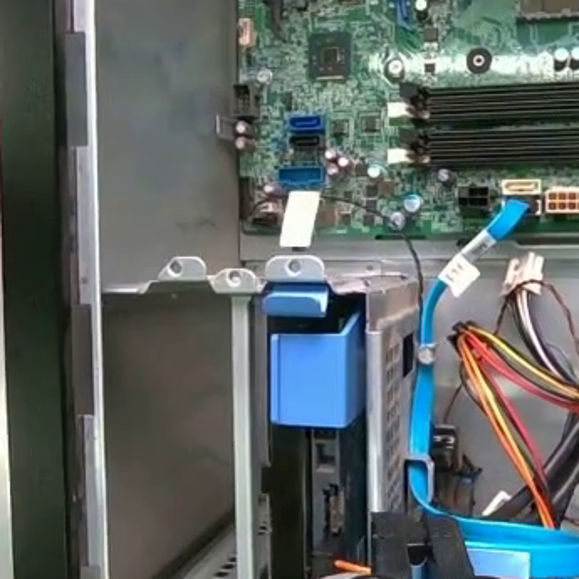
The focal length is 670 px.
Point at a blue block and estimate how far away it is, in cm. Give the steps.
Location: (318, 368)
Endpoints: (271, 370), (365, 370)
Size in the image = 365 - 271 = 94 px
True size ≈ 2.8 cm
Distance from the camera = focal length * true size / size in the image = 670 * 2.8 / 94 = 20.0 cm
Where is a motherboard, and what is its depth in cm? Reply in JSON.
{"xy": [457, 49], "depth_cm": 31.4}
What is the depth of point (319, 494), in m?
0.194
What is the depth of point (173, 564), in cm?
26.8
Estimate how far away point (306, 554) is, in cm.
19.5
